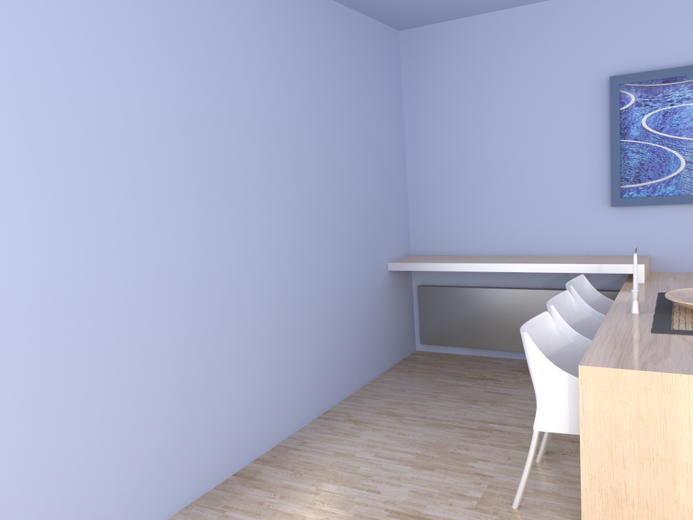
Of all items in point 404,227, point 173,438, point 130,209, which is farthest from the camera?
point 404,227

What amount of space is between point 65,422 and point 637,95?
12.9 ft

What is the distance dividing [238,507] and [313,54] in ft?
8.77

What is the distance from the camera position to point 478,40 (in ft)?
15.2

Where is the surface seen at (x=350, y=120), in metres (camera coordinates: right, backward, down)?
(0.03, -4.23, -0.99)

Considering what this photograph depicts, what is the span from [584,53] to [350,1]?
1703 mm

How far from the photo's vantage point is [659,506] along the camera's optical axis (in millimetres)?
2232

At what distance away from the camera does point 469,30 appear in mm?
4647

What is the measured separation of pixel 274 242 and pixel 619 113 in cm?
257

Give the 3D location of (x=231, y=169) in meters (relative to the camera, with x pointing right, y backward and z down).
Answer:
(-0.60, -3.13, -0.47)

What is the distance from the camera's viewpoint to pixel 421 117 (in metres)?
4.93

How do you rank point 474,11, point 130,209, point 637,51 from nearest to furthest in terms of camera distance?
point 130,209
point 637,51
point 474,11

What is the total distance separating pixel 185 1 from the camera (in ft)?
9.31

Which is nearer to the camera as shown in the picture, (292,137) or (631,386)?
(631,386)

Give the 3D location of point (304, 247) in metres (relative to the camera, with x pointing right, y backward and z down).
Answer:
(-0.26, -3.72, -0.08)

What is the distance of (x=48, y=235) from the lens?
2236mm

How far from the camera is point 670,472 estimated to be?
2.20 metres

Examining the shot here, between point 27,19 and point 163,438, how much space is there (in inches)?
70.9

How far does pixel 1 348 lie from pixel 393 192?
329cm

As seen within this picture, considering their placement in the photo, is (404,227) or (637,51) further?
(404,227)

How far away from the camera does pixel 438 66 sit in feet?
15.8

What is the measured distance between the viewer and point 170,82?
9.06 feet

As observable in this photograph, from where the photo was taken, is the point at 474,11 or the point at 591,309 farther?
the point at 474,11
